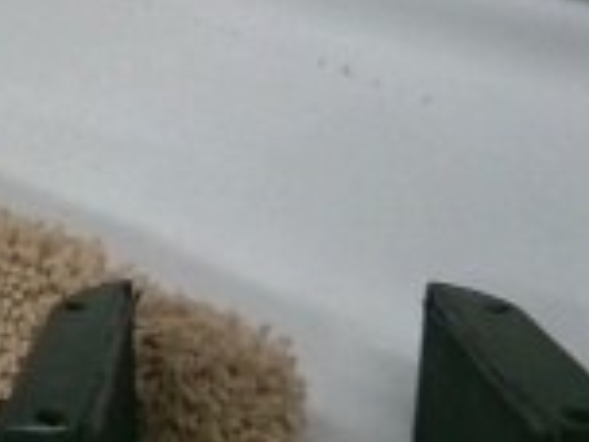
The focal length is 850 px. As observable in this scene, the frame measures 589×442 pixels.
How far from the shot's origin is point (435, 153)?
0.452 ft

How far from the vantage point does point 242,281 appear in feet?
0.420

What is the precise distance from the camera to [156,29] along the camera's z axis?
158 mm

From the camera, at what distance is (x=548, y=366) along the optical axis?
0.257 feet

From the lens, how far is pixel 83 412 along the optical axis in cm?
6.6

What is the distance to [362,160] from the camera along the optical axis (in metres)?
0.138

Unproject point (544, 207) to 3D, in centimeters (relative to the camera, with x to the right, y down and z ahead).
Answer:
(3.7, -0.2, 13.1)

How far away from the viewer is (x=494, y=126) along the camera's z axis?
0.459 ft

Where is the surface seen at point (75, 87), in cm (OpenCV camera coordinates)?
(-4.0, -2.4, 15.3)

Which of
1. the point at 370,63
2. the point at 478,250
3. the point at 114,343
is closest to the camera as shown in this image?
the point at 114,343

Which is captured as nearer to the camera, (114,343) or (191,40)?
(114,343)

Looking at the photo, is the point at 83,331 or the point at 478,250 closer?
the point at 83,331

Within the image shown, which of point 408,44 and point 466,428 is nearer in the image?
point 466,428

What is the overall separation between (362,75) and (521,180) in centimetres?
3.3

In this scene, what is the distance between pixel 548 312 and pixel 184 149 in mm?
63

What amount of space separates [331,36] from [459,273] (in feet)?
0.169

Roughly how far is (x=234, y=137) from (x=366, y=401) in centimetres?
5.1

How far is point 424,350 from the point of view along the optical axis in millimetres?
94

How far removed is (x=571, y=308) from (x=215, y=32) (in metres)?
0.079

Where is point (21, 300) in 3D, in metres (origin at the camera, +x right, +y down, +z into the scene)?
(-0.033, 0.010, 0.099)

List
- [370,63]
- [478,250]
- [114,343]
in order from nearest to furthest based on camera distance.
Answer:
[114,343] → [478,250] → [370,63]

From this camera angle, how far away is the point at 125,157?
0.468ft
